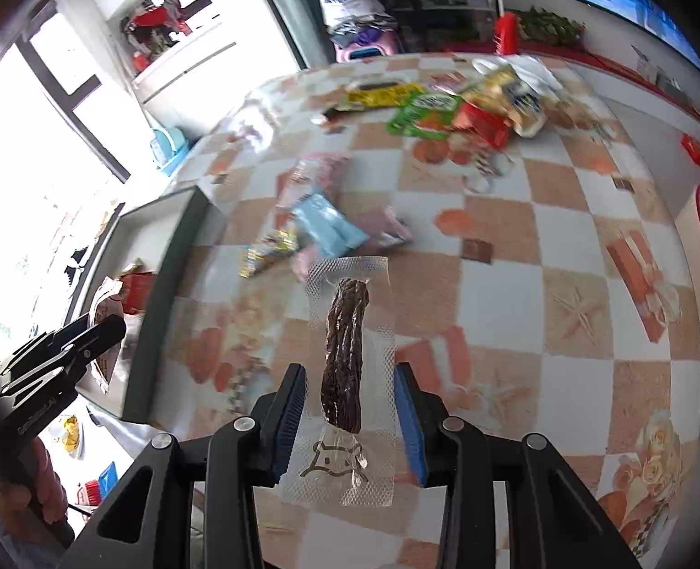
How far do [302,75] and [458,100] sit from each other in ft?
1.272

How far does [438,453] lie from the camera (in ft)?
0.216

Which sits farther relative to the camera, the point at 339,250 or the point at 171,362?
the point at 171,362

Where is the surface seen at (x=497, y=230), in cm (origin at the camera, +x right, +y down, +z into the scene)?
(11.6, -4.4, 19.9)

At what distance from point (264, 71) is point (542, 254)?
1.659 m

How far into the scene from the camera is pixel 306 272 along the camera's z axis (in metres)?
0.229

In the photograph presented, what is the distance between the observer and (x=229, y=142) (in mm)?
415

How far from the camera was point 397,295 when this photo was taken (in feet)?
0.651

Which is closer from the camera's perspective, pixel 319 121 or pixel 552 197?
pixel 552 197

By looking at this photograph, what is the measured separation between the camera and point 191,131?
1.754 m

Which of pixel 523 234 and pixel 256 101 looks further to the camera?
pixel 256 101

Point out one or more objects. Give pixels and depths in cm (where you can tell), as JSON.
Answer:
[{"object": "checkered table", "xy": [575, 260], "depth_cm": 16.7}, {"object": "clear-wrapped dark meat stick", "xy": [346, 351]}]

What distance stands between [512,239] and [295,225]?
18.4 cm

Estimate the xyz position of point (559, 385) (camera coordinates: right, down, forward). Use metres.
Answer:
(0.134, 0.063, 0.135)

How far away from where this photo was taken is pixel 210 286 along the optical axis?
25.9 cm

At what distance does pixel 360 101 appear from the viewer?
0.341 metres

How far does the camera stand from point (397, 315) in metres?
0.191

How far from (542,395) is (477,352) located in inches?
2.12
